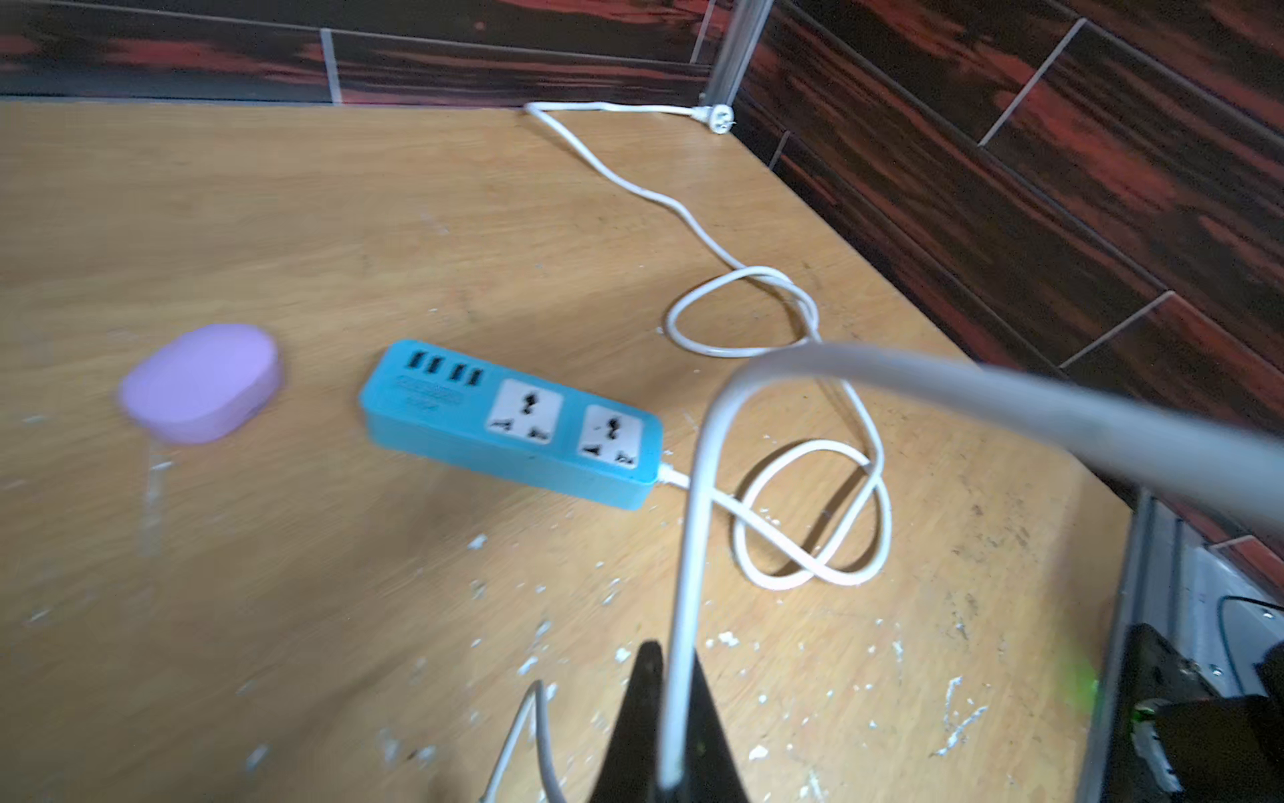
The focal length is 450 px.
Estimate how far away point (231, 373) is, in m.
0.214
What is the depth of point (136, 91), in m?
0.323
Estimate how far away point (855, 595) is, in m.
0.294
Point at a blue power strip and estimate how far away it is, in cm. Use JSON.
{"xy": [509, 419], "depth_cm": 24.3}
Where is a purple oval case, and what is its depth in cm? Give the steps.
Pixel: (202, 383)
Endpoints: (175, 339), (235, 429)
Apparent size = sqrt((235 - 175)**2 + (429 - 339)**2) = 108 px
True size ~ 4.8 cm
Depth = focal length * true size / apparent size = 450 * 4.8 / 108 = 20.0 cm
